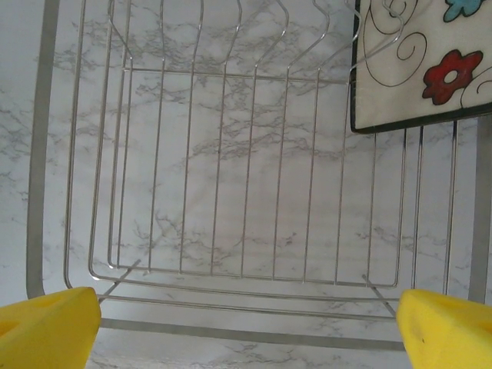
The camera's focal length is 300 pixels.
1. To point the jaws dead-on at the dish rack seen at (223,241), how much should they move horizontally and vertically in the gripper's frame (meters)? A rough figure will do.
0.03 m to the left and 0.11 m down.
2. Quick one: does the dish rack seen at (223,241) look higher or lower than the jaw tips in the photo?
Higher.
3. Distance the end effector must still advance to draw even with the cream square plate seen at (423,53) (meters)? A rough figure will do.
About 0.18 m.
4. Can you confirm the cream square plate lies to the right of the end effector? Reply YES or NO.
YES.
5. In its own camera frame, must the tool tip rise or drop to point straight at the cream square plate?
Up.
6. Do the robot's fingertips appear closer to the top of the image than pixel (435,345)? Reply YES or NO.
YES.
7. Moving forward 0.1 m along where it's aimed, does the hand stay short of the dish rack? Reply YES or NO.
YES.
